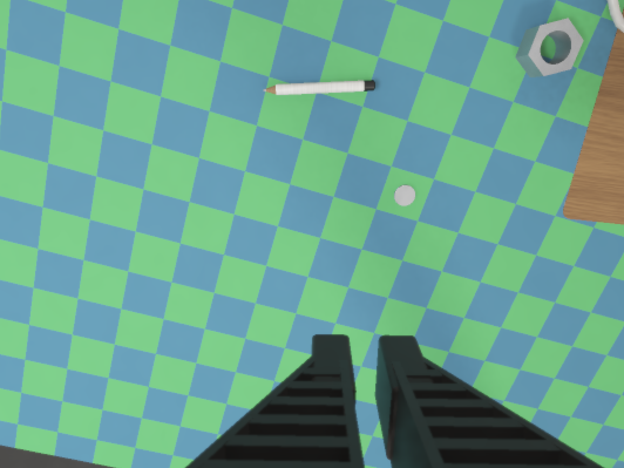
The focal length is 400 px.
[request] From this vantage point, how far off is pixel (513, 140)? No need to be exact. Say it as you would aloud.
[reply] Three hundred fifty-two millimetres
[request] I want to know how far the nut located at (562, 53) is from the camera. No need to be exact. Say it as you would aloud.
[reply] Three hundred twenty millimetres
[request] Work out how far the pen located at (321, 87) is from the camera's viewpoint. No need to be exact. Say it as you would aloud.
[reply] Three hundred twenty-five millimetres
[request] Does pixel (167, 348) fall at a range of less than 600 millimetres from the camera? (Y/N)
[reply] Y
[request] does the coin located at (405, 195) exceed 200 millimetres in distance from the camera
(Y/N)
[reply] Y
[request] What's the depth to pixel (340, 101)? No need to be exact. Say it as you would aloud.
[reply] Three hundred thirty-eight millimetres
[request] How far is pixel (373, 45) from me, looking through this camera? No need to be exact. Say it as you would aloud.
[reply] Three hundred twenty-four millimetres
